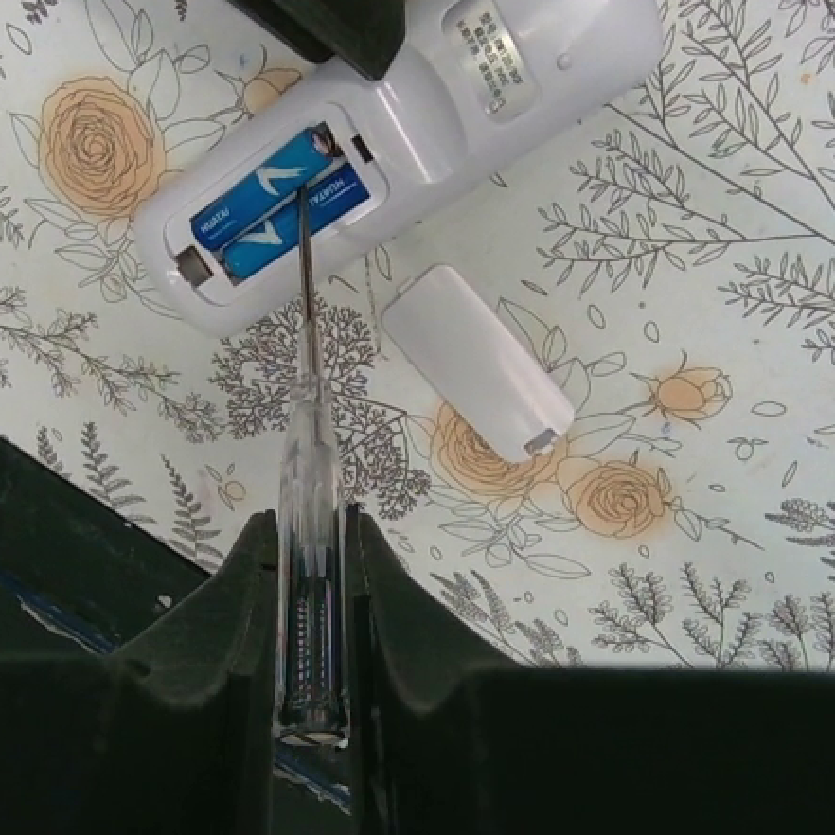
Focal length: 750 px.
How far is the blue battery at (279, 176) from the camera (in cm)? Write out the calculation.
Actual size ≈ 4.5 cm
Endpoints: (197, 240), (332, 136)
Size in pixels = sqrt((332 - 197)^2 + (240 - 136)^2) = 170 px
Distance = focal length * actual size / size in pixels = 750 * 4.5 / 170 = 19.9 cm
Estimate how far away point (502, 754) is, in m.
0.033
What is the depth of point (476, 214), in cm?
20.1
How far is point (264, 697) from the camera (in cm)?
8.9
